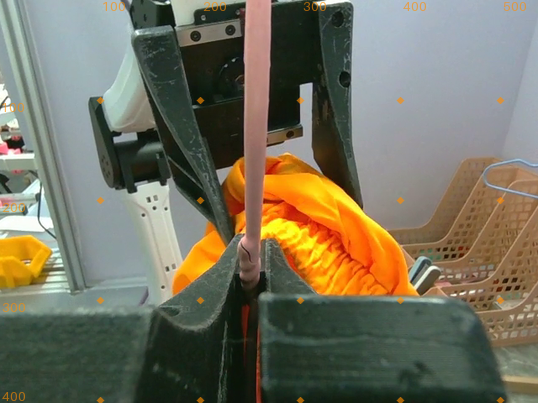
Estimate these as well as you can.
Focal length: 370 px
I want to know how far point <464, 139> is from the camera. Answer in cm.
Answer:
86.2 centimeters
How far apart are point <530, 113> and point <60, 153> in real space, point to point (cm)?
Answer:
100.8 centimeters
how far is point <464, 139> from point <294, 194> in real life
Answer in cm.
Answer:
83.0 centimeters
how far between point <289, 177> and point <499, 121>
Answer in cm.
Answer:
87.4 centimeters
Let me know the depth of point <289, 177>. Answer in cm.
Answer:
18.9 centimeters
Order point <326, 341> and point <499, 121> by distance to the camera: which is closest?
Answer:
Point <326, 341>
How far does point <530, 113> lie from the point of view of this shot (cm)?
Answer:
79.7 centimeters
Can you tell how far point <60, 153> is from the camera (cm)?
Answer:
73.1 centimeters
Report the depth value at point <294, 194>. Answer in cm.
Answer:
18.3 centimeters
